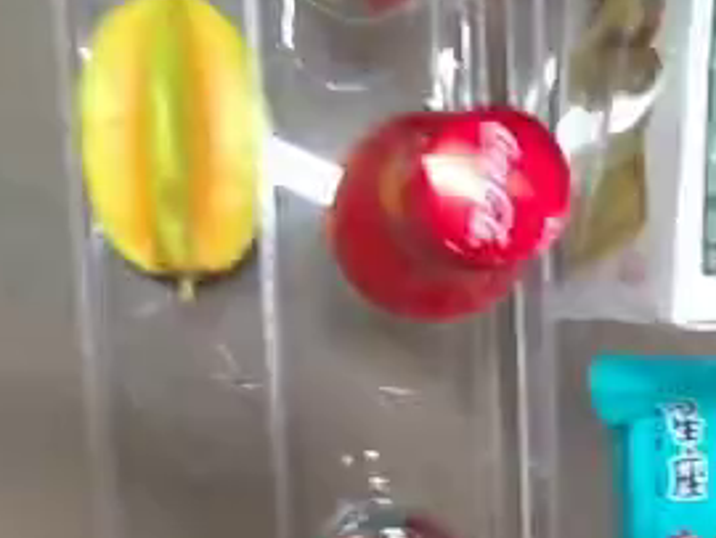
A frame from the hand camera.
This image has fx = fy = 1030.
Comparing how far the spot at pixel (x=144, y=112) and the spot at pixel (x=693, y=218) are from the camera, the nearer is the spot at pixel (x=693, y=218).
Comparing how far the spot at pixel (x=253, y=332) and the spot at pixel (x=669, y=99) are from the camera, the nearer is the spot at pixel (x=669, y=99).
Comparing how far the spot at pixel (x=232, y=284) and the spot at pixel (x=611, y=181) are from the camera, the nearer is the spot at pixel (x=611, y=181).
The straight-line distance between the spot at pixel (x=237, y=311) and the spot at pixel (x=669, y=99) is 26.3 cm.
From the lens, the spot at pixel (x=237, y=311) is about 43.5 cm away.
